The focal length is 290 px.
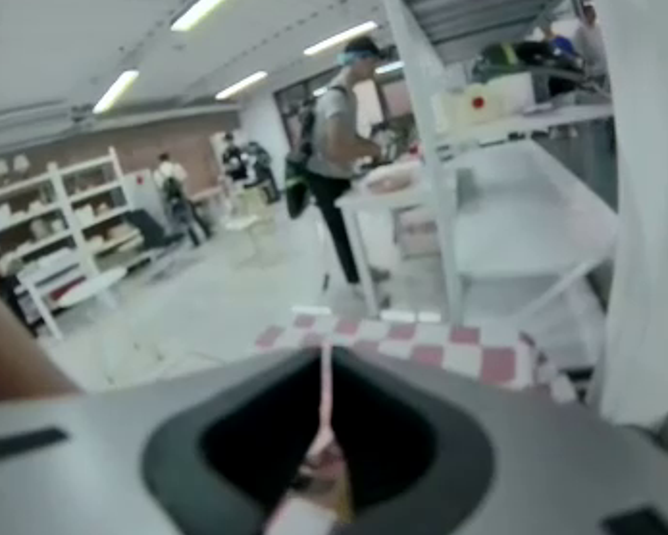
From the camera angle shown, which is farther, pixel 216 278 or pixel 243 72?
pixel 243 72

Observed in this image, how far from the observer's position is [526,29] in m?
1.09

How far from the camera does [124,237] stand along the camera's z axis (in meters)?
3.72

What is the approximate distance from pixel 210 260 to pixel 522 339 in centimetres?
369.5

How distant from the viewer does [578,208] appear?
2.930 feet

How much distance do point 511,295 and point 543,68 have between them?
102.5cm

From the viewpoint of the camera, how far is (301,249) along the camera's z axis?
317.8 cm

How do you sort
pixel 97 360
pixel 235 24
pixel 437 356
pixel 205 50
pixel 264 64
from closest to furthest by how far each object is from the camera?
1. pixel 437 356
2. pixel 97 360
3. pixel 235 24
4. pixel 205 50
5. pixel 264 64

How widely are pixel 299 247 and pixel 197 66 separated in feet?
11.79

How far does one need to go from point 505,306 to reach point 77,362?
3.21 meters

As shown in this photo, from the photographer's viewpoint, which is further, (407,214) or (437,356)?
(407,214)

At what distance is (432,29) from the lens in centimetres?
92.0

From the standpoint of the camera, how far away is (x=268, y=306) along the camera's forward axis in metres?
2.30

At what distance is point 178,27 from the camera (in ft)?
6.03

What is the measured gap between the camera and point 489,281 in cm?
147.4

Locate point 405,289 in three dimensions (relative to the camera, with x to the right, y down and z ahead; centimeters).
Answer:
(48.9, 15.9, 198.8)

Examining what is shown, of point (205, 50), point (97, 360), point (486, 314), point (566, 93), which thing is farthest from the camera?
point (205, 50)

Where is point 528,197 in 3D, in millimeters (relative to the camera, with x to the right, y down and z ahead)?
(873, -281, 1126)

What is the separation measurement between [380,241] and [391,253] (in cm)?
31.0

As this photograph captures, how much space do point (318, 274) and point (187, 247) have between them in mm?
3035

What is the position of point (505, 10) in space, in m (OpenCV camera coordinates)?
(0.718, -0.999, 0.774)

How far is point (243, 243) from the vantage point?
3.95m

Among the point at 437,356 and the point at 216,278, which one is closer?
the point at 437,356
